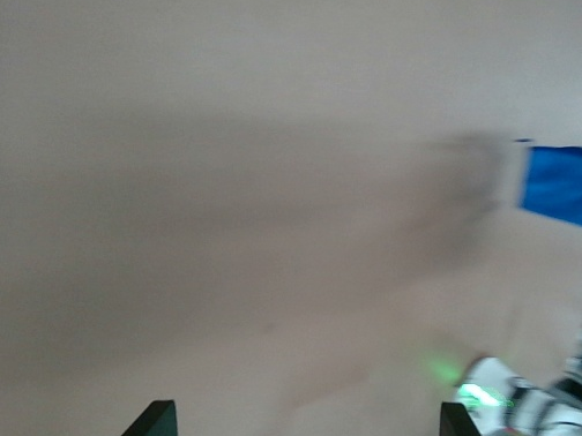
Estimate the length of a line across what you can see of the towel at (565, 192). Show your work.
True size: about 13.0 cm
Opposite edges: (565, 147), (565, 222)
Size in the image = 222 - 147 = 75 px
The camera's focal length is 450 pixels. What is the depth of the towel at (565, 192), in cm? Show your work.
Distance from the camera = focal length * true size / size in the image = 450 * 13.0 / 75 = 78.0 cm
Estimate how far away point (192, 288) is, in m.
0.586
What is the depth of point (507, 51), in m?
0.832
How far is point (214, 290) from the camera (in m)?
0.607
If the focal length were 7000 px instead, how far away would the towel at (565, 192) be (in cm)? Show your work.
Distance from the camera = focal length * true size / size in the image = 7000 * 13.0 / 75 = 1213.3 cm
